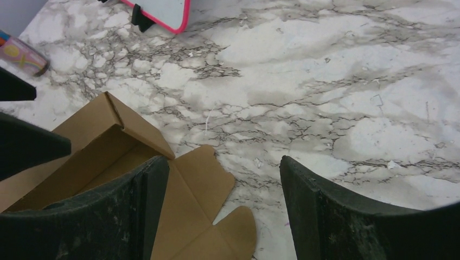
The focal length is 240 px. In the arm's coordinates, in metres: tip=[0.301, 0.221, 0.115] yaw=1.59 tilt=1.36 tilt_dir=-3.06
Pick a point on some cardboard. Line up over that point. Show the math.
Cardboard: pixel (59, 181)
Spot straight below the gripper: (254, 194)
Offset right in the picture ≈ -0.180 m
Offset up in the picture ≈ 0.008 m
Picture right, in the arm's axes = (cos(yaw), sin(yaw)) = (cos(1.59), sin(1.59)) = (-0.019, 1.000)
Picture up, in the arm's axes = (-sin(yaw), cos(yaw)) = (-1.000, -0.019)
Move = offset right × picture right + offset up × picture up = -0.180 × (-0.019, 1.000) + 0.008 × (-1.000, -0.019) = (-0.005, -0.180) m
New position = tip + move = (0.301, 0.221) + (-0.005, -0.180) = (0.296, 0.041) m
Distance to move = √((-0.005)² + (-0.180)²) = 0.180 m
Lined up before the move (within 0.02 m)? 0.180 ≥ 0.02, so no
